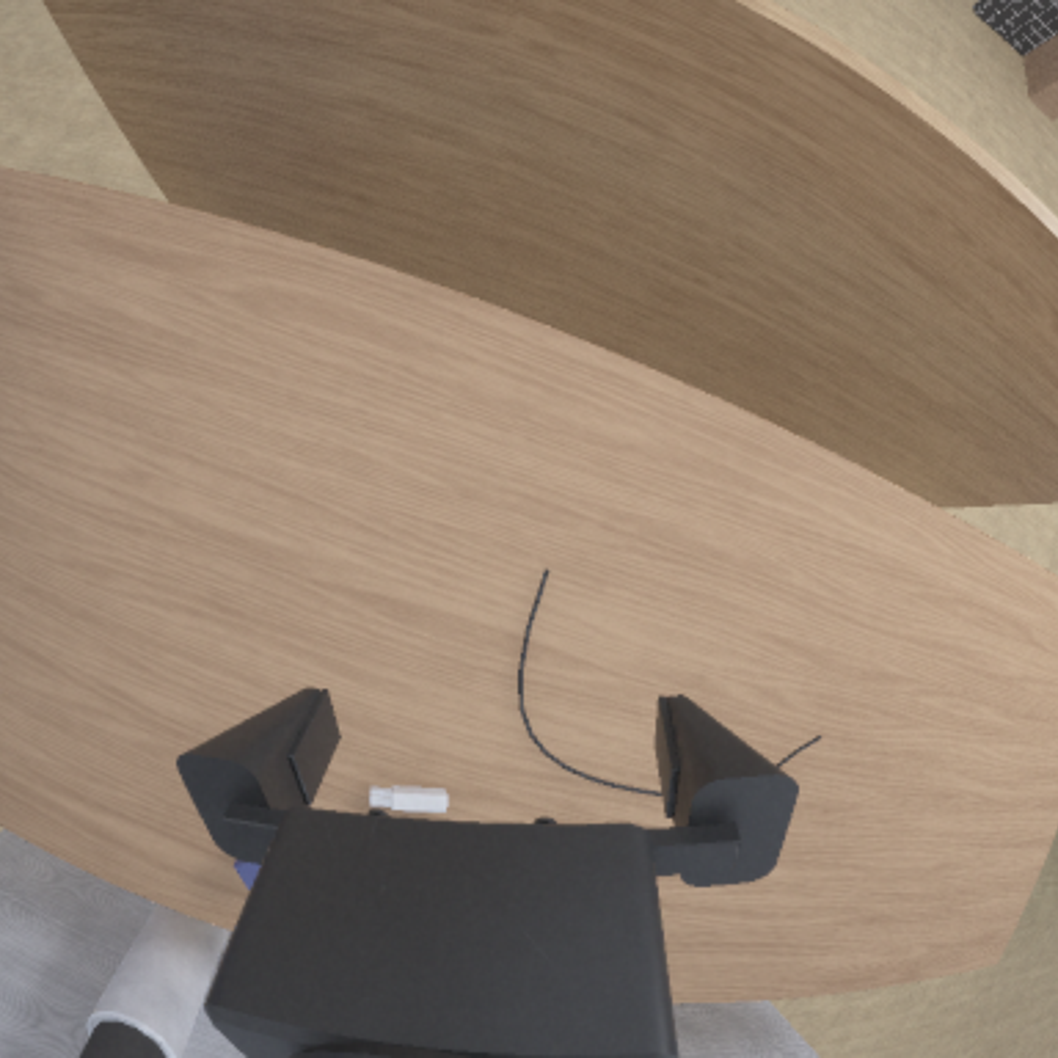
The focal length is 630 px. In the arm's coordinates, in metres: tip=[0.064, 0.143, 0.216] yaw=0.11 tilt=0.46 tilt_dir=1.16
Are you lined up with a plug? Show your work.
Plug: pixel (409, 797)
Going straight down, the gripper lands at: (449, 609)
Offset right in the picture ~ -0.034 m
Offset up in the picture ~ -0.127 m
Picture right, in the arm's axes = (cos(yaw), sin(yaw)) = (cos(0.11), sin(0.11)) = (0.994, 0.110)
Picture up, in the arm's axes = (-sin(yaw), cos(yaw)) = (-0.110, 0.994)
Move = offset right * picture right + offset up * picture up = -0.034 * (0.994, 0.110) + (-0.127) * (-0.110, 0.994) = (-0.020, -0.130) m
New position = tip + move = (0.064, 0.143) + (-0.020, -0.130) = (0.044, 0.013) m
Length of the move = sqrt((-0.020)**2 + (-0.130)**2) = 0.132 m
Lined up (within 0.02 m)? 0.132 >= 0.02, so no
